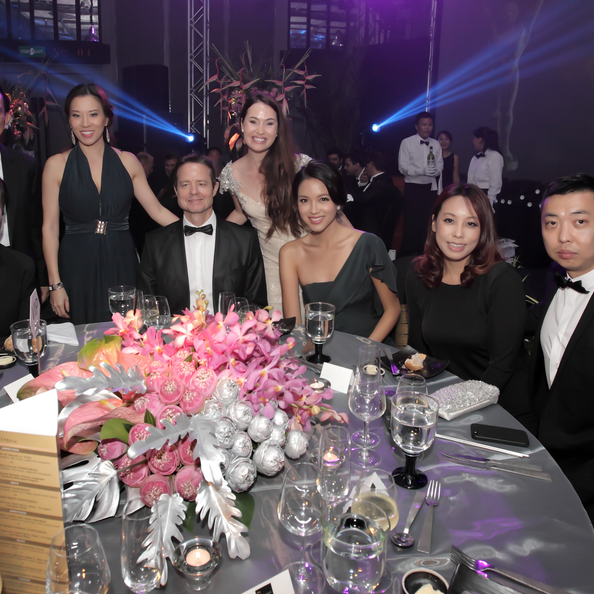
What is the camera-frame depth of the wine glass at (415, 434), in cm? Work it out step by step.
Edge pixels: (416, 392), (406, 488)
True size across the view: about 23.0 cm
Apparent size = sqrt((416 - 406)^2 + (488 - 392)^2) = 97 px
Focal length: about 560 px
Distance = focal length * true size / apparent size = 560 * 23.0 / 97 = 132.8 cm
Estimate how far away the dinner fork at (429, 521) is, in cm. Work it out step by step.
Edge pixels: (436, 479), (423, 552)
True size across the view: about 17.0 cm
Apparent size = sqrt((436 - 423)^2 + (552 - 479)^2) = 74 px
Distance = focal length * true size / apparent size = 560 * 17.0 / 74 = 128.6 cm
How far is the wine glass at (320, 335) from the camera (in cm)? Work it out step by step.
Edge pixels: (321, 302), (318, 363)
True size across the view: about 21.0 cm
Apparent size = sqrt((321 - 318)^2 + (363 - 302)^2) = 61 px
Distance = focal length * true size / apparent size = 560 * 21.0 / 61 = 192.8 cm
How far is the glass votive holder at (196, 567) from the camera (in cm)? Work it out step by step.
Edge pixels: (197, 537), (197, 590)
True size across the view: about 10.2 cm
Apparent size = 590 - 537 = 53 px
Distance = focal length * true size / apparent size = 560 * 10.2 / 53 = 107.8 cm
